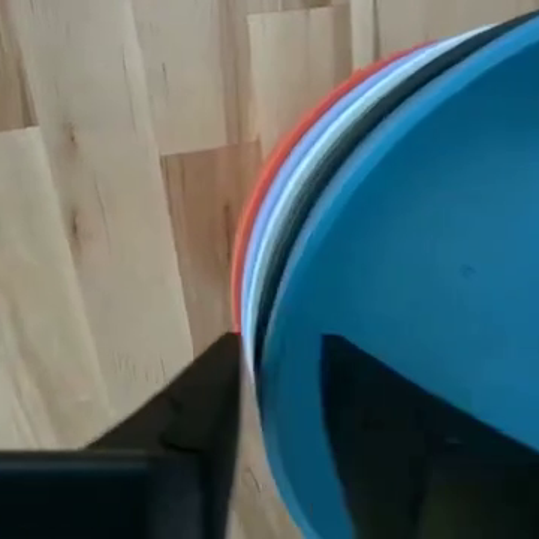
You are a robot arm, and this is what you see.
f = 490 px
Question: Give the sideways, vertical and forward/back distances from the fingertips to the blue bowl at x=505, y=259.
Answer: Head 6.4 cm right, 1.2 cm up and 3.4 cm forward.

